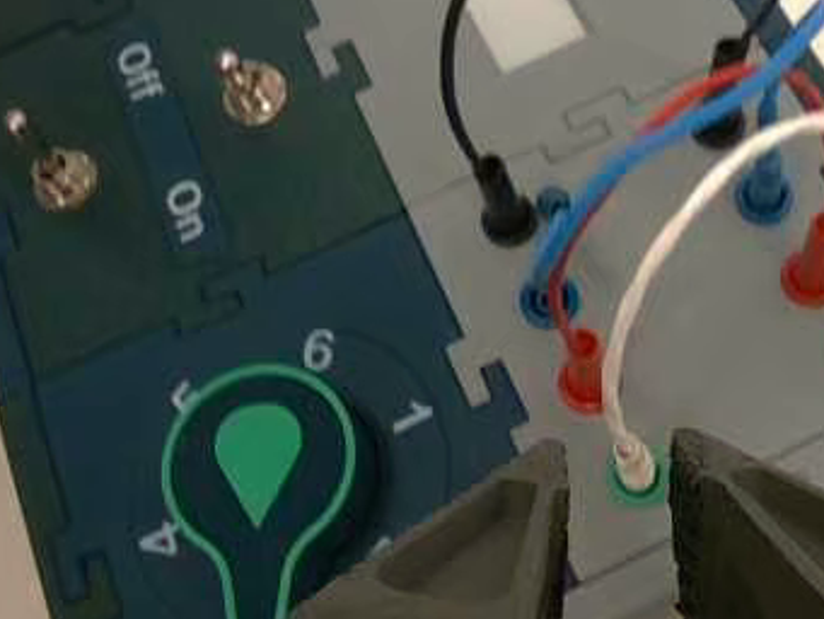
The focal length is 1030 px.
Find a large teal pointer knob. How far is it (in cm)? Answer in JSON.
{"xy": [264, 494], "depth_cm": 21.0}
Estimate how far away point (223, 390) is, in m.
0.218
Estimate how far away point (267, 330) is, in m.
0.244
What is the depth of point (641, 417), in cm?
22.8
